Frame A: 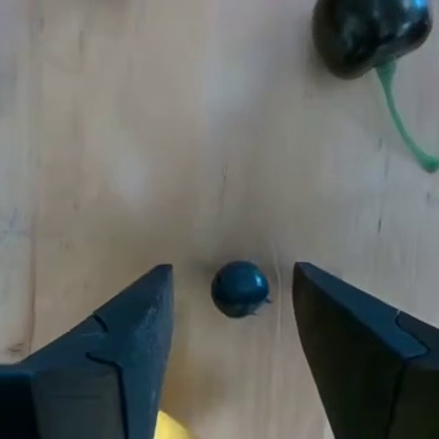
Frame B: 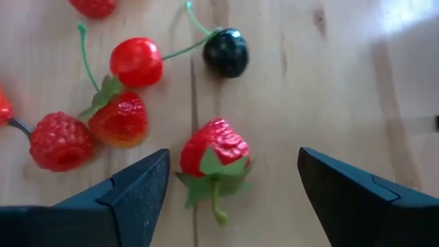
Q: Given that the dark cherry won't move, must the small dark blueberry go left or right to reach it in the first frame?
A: right
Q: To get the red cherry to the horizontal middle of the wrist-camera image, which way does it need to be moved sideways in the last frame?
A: right
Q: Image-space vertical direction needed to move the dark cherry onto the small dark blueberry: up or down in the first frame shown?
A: down
